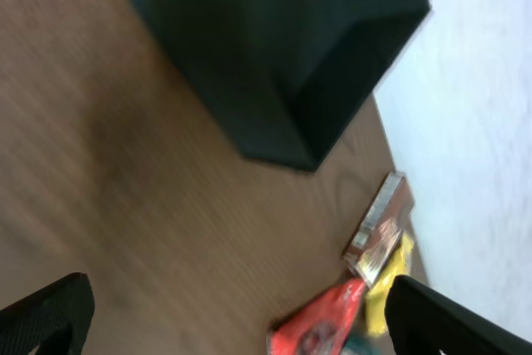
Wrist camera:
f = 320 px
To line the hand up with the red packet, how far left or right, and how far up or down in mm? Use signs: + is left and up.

[-88, -254]

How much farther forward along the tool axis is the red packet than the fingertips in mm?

182

